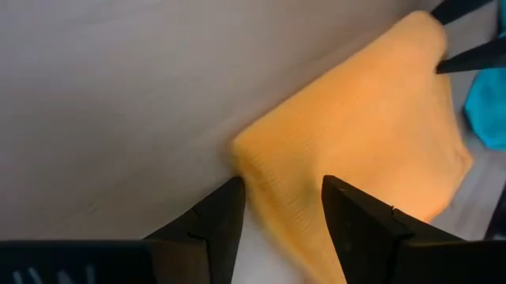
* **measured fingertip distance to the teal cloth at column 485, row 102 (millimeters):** 297
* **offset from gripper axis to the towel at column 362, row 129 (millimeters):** 49 to the right / 15 up
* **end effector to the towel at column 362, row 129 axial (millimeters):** 38
